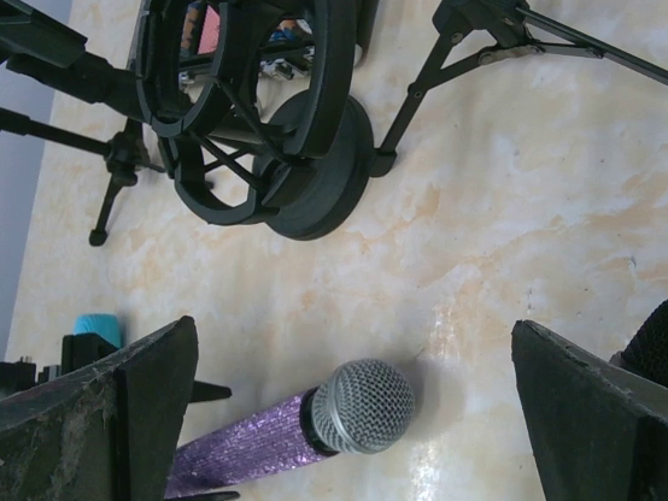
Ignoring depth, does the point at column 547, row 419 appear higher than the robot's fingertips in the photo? no
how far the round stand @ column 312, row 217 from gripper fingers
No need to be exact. 21 cm
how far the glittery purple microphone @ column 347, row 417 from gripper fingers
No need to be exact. 13 cm
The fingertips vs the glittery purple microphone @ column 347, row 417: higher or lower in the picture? higher
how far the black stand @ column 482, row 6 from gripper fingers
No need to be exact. 17 cm
